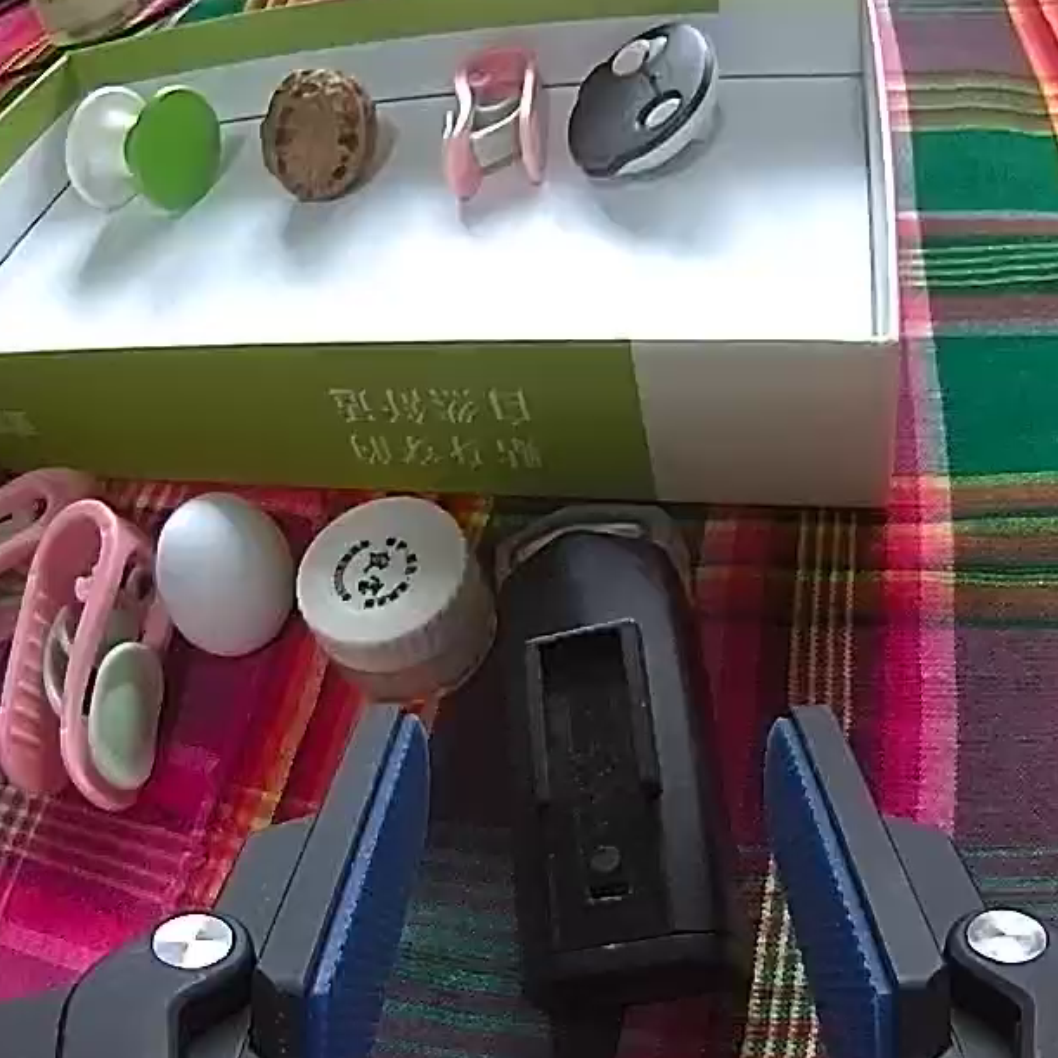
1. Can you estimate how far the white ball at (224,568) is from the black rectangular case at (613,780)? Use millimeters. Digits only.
72
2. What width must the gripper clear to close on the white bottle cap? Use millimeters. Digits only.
31
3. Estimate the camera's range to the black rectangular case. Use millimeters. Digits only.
123
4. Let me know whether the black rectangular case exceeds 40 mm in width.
No
